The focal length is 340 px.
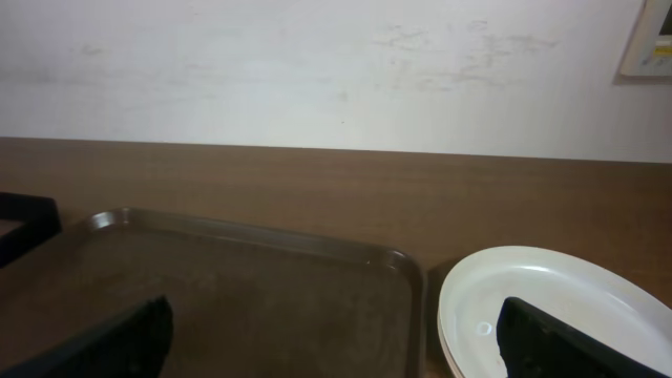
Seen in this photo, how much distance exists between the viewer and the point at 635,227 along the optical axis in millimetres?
416

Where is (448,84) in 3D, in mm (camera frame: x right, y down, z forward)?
(191, -170, 560)

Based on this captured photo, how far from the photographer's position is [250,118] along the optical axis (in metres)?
0.632

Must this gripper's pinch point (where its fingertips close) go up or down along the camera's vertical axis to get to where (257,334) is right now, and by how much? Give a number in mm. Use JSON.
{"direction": "down", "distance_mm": 88}

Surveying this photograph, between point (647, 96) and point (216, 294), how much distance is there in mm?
683

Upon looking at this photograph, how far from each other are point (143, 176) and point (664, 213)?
749 millimetres

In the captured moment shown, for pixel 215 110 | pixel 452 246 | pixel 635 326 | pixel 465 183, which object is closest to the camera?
pixel 635 326

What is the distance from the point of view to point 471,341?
270 mm

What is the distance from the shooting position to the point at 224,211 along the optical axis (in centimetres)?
45.8

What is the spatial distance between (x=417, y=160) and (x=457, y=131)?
8.7 centimetres

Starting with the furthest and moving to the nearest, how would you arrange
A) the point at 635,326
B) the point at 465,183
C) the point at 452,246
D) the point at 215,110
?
the point at 215,110 > the point at 465,183 > the point at 452,246 > the point at 635,326

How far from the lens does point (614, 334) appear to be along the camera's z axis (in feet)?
0.899

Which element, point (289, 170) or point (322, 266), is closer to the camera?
point (322, 266)

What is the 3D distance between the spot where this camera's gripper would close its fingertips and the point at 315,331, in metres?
0.210

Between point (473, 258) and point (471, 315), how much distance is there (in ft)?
0.170

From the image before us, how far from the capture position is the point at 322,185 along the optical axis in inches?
20.37

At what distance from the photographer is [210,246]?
388 mm

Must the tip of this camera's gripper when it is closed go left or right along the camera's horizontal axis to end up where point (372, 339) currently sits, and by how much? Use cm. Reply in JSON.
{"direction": "right", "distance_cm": 3.2}

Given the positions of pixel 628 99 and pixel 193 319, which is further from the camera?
pixel 628 99

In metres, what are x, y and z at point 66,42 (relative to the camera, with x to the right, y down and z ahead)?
(-0.480, -0.262, 0.608)

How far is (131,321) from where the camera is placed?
0.253 ft

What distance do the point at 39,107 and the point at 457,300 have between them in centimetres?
83.9

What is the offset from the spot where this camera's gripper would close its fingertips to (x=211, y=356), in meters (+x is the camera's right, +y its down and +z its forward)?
(-0.096, 0.099, 0.173)

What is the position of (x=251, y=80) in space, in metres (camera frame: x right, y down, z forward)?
(-0.143, -0.189, 0.598)

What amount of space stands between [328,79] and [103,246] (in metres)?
0.408

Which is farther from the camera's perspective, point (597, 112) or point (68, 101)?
point (68, 101)

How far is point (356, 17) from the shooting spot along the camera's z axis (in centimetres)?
52.9
